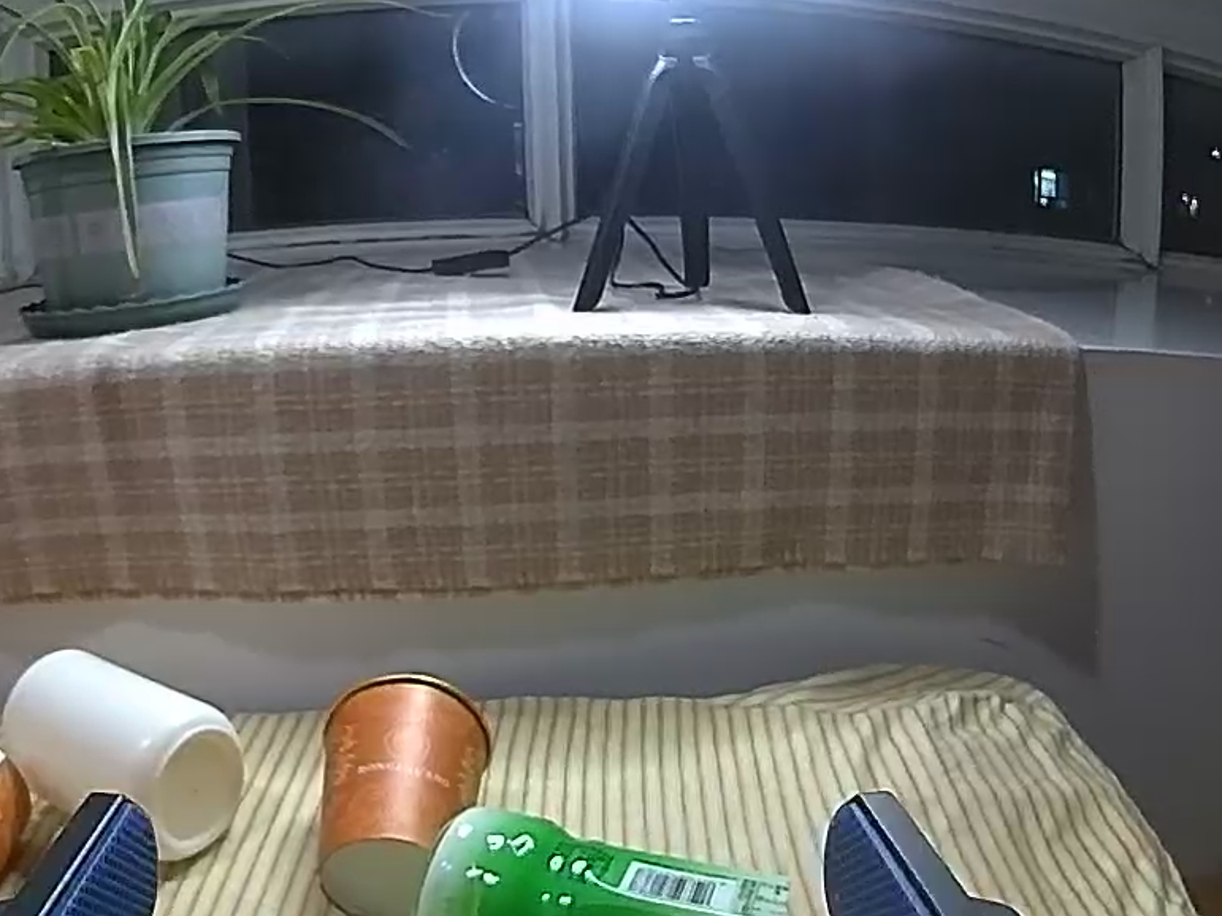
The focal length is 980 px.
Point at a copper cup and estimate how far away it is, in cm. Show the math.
Location: (409, 748)
Edge pixels: (320, 797), (471, 805)
Size in pixels = sqrt((471 - 320)^2 + (805 - 797)^2) = 151 px
Real size: about 5.7 cm
Depth = focal length * real size / size in pixels = 980 * 5.7 / 151 = 37.0 cm
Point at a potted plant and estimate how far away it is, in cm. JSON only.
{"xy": [118, 162], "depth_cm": 46.3}
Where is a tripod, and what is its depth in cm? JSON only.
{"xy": [682, 76], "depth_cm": 50.0}
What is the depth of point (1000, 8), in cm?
106.1
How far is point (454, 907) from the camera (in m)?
0.294
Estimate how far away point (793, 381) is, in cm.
46.9
